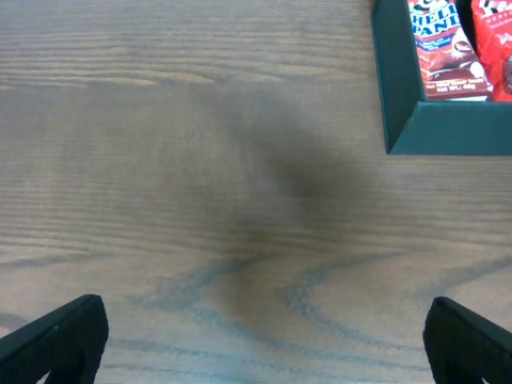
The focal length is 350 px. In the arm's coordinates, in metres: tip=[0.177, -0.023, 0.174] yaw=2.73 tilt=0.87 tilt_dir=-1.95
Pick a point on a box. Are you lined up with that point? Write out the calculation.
Box: at (429, 127)
Spot straight below the gripper: (269, 333)
Offset right in the picture ≈ 0.127 m
Offset up in the picture ≈ 0.152 m
Picture right, in the arm's axes = (cos(yaw), sin(yaw)) = (cos(2.73), sin(2.73)) = (-0.916, 0.400)
Picture up, in the arm's axes = (-sin(yaw), cos(yaw)) = (-0.400, -0.916)
Move = offset right · picture right + offset up · picture up = 0.127 · (-0.916, 0.400) + 0.152 · (-0.400, -0.916) = (-0.177, -0.088) m
Target = tip + move = (0.177, -0.023) + (-0.177, -0.088) = (0.000, -0.111) m
Distance to move = √((-0.177)² + (-0.088)²) = 0.198 m
Lined up (within 0.02 m)? 0.198 ≥ 0.02, so no
